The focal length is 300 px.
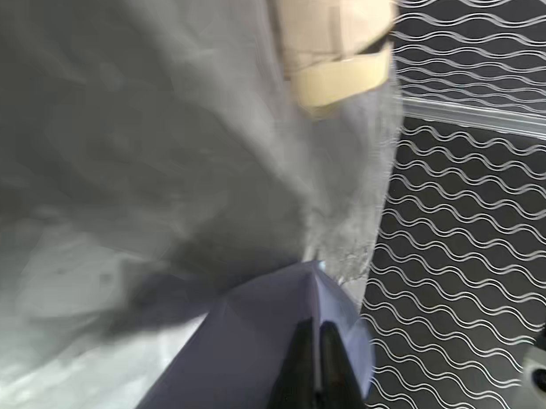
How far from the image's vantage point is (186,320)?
0.445 ft

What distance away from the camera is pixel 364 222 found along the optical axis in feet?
1.560

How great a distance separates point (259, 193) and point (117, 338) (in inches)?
3.17

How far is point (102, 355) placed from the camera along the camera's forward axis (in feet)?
0.344

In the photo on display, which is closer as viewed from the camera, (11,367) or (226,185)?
(11,367)

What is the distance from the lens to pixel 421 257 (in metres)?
0.664

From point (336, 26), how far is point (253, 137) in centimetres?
5.9

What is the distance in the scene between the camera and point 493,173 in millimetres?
597

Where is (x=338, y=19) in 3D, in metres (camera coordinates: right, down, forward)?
(0.025, -0.065, 0.103)

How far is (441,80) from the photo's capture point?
0.511 m

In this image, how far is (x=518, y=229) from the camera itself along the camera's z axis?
1.875 ft

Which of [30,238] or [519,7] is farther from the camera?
[519,7]

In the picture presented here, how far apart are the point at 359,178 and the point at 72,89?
13.10 inches

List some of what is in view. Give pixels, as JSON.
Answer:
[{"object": "limp lilac sleeve", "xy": [250, 361]}]

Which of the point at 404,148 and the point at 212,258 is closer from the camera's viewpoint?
the point at 212,258

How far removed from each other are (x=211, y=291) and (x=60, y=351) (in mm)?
60

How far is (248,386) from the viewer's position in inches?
3.78

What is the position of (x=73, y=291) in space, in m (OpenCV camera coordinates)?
(-0.051, 0.021, 0.090)
